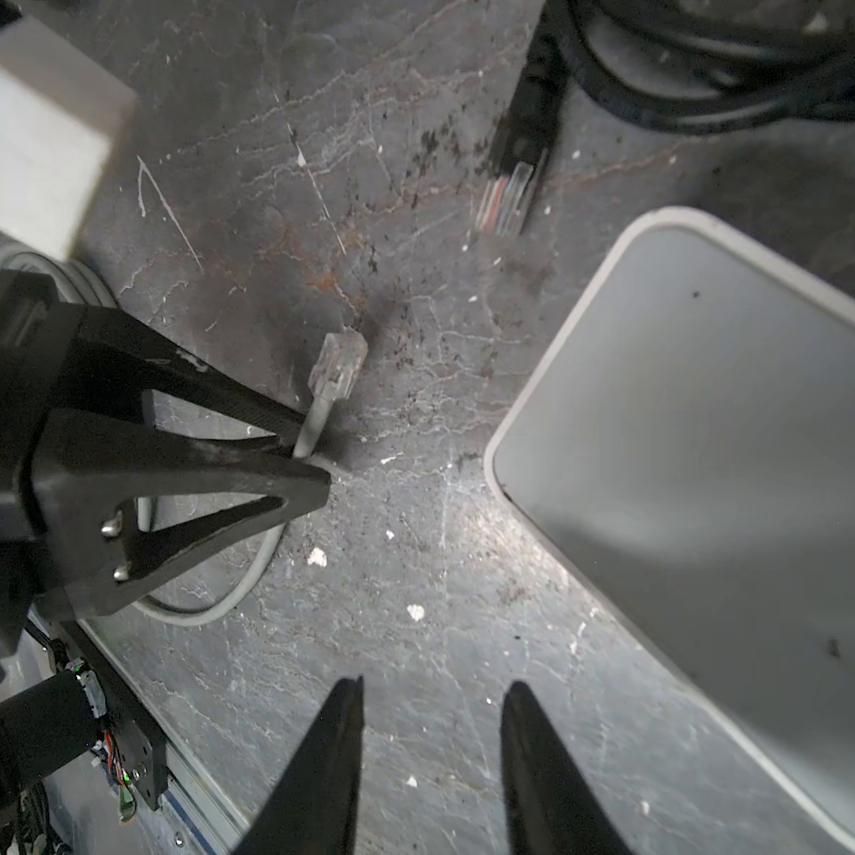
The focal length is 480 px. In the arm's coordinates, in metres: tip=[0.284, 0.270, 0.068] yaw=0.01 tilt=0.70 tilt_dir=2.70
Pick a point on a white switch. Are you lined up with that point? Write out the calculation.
White switch: pixel (814, 519)
Where the gripper would land if lowered straight down: (544, 583)
Offset right in the image ≈ 0.056 m
Offset up in the image ≈ 0.037 m
Image right, in the arm's axes = (cos(yaw), sin(yaw)) = (cos(0.01), sin(0.01)) = (1.000, 0.010)
Image up, in the arm's axes = (-sin(yaw), cos(yaw)) = (-0.010, 1.000)
Move = offset right × image right + offset up × image up = 0.056 × (1.000, 0.010) + 0.037 × (-0.010, 1.000) = (0.056, 0.038) m
Target = tip + move = (0.284, 0.270) + (0.056, 0.038) = (0.340, 0.308) m
Distance to move = √(0.056² + 0.038²) = 0.068 m
Lined up (within 0.02 m)? 0.068 ≥ 0.02, so no
